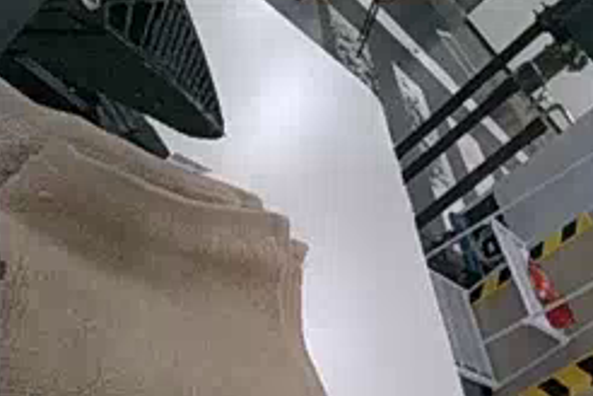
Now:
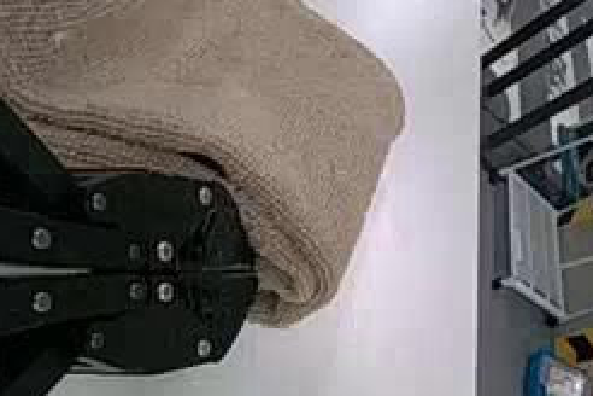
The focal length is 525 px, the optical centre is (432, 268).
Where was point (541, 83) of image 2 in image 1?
[426, 184]
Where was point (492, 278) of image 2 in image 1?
hidden
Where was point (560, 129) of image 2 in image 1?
[451, 216]
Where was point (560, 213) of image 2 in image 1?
[470, 291]
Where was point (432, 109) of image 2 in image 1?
[400, 276]
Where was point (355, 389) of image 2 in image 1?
out of view
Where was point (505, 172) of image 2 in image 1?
hidden
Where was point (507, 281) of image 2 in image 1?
hidden
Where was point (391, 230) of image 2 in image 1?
[405, 378]
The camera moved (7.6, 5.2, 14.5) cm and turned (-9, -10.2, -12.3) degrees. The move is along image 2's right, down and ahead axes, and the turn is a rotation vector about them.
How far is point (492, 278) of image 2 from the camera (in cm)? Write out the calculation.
Match in image 1: hidden, so can't triangulate
Depth by eye ≈ 203.1 cm
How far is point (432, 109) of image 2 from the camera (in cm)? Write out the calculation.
Match in image 1: (400, 276)
Lens distortion: small
Without the rotation = (400, 276) rotated by (9, 10.2, 12.3) degrees = (501, 196)
Shift in y = 196 − 109 = 87 px
Pixels from centre = 196 − 268 = -72 px
Depth = (focal length × move down − pixels from centre × move ahead) ÷ shift = (525 × 5.2 − (-72) × 14.5) ÷ 87 = (2730 − (-1044)) ÷ 87 = 3774 ÷ 87 = 43.4 cm
